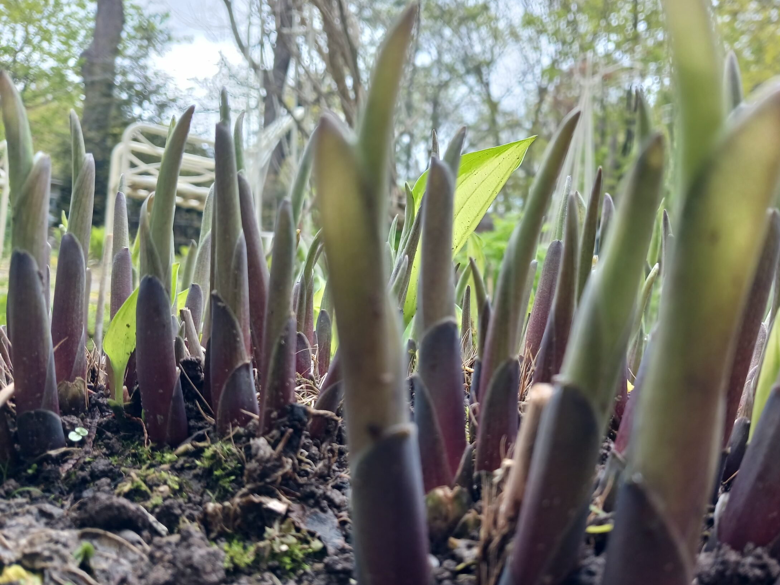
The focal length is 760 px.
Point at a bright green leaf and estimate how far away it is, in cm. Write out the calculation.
Position in the image: (470, 196)
Edge pixels: (404, 319), (532, 135)
Size in the image = sqrt((532 - 404)^2 + (319 - 135)^2) = 224 px
True size ≈ 7.5 cm
Distance from the camera = focal length * true size / size in the image = 760 * 7.5 / 224 = 25.4 cm
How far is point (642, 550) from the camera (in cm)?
13.3
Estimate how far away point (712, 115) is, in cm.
11.5
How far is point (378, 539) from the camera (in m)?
0.142
